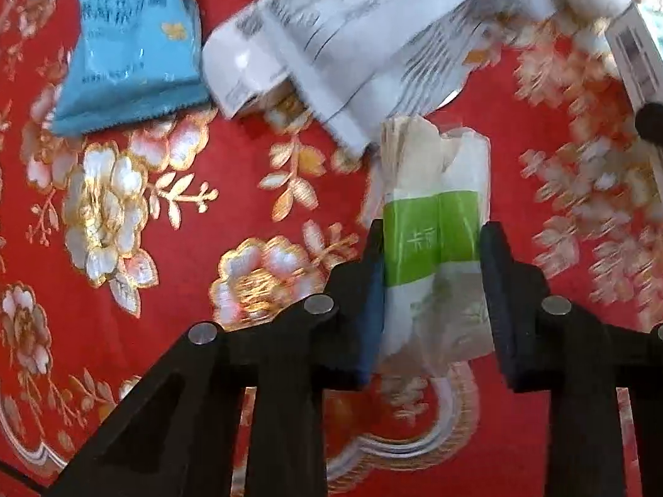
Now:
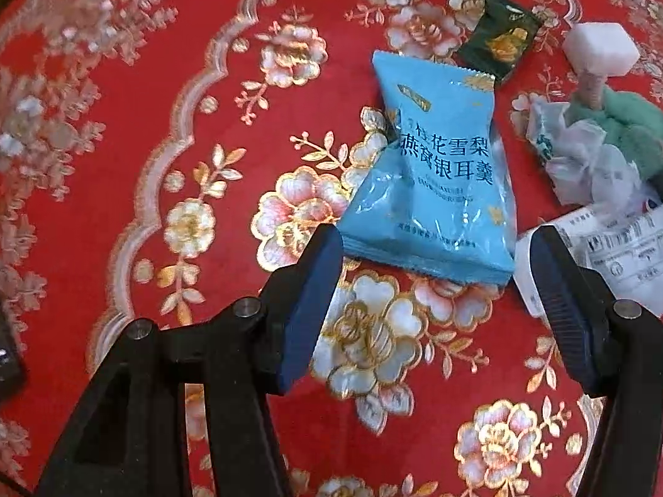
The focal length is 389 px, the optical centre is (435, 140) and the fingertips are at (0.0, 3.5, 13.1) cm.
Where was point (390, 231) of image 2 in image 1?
[77, 92]
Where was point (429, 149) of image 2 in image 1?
[109, 7]
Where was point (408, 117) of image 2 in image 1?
out of view
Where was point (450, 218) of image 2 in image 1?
[122, 53]
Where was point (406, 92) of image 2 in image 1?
out of view
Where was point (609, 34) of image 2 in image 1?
out of view
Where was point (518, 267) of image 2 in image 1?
[206, 71]
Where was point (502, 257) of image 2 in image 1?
[180, 68]
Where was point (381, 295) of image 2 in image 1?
[106, 164]
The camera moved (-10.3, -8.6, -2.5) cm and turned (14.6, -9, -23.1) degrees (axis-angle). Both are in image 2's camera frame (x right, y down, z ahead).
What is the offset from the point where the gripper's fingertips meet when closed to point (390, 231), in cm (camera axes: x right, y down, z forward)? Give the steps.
Same point in image 1: (77, 92)
Lens distortion: too large to triangulate
Depth by eye ≈ 17.0 cm
Right of the camera = (x - centre x) · depth / focal length = (390 - 435) · 17.0 / 389 = -2.0 cm
Down from the camera = (y - centre y) · depth / focal length = (231 - 140) · 17.0 / 389 = 4.0 cm
From the fingertips = (right, down, depth) - fingertips = (-2.0, 4.0, 17.0) - (0.0, 3.5, 13.1) = (-2.0, 0.5, 3.9) cm
Would closing now pinch that exact spot? no
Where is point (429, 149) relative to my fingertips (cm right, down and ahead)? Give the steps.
Same point in image 1: (109, 7)
Lens distortion: too large to triangulate
Depth by eye ≈ 19.4 cm
Right of the camera = (x - centre x) · depth / focal length = (429 - 435) · 19.4 / 389 = -0.3 cm
Down from the camera = (y - centre y) · depth / focal length = (149 - 140) · 19.4 / 389 = 0.4 cm
From the fingertips = (right, down, depth) - fingertips = (-0.3, 0.4, 19.4) - (0.0, 3.5, 13.1) = (-0.3, -3.1, 6.3) cm
Would closing now pinch that exact spot? no
